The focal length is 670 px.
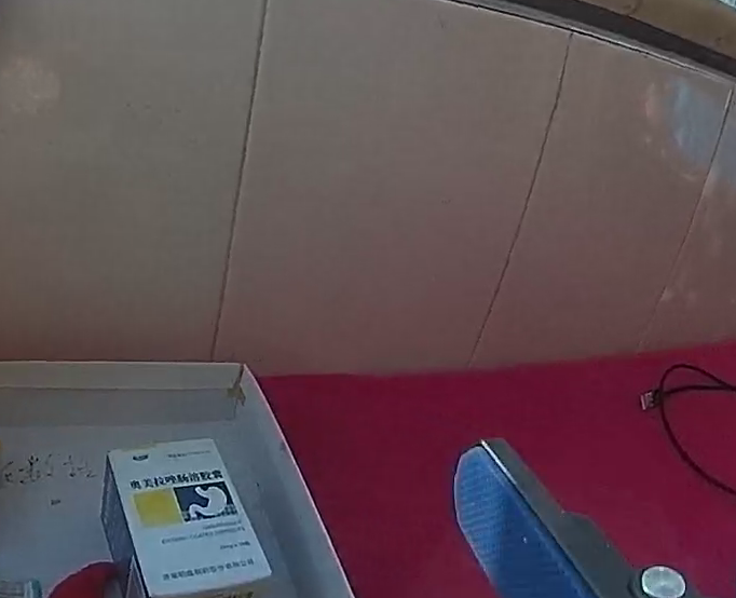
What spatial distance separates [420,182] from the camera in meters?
0.40

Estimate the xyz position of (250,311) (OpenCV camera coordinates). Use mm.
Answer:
(-71, 8, 401)

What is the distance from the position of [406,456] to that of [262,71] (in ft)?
0.78

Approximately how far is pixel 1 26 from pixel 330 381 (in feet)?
0.98

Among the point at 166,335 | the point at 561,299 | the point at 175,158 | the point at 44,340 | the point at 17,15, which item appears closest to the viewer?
the point at 17,15

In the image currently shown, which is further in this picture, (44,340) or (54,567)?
(44,340)

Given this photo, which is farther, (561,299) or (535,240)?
(561,299)

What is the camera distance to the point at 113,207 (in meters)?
0.33

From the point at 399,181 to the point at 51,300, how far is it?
21.5cm

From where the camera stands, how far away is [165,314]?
38.0 cm

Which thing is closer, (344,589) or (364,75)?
(344,589)

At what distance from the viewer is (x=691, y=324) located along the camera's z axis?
0.60 metres

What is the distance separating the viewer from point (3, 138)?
0.941 ft

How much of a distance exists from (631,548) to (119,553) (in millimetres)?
303

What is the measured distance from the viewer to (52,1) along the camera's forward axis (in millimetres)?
262

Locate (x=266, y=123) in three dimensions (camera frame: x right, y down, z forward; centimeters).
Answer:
(-5.2, -9.2, 34.0)

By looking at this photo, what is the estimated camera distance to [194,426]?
1.218 ft

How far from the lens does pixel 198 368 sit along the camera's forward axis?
14.07 inches

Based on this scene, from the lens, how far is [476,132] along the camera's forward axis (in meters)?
0.39

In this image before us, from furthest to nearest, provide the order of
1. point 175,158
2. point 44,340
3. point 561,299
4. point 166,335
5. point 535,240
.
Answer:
point 561,299 → point 535,240 → point 166,335 → point 44,340 → point 175,158

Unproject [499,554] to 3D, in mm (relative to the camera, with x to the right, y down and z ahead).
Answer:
(24, 41, 104)

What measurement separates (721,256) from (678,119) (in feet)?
0.58

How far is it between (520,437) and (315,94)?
26.3 cm
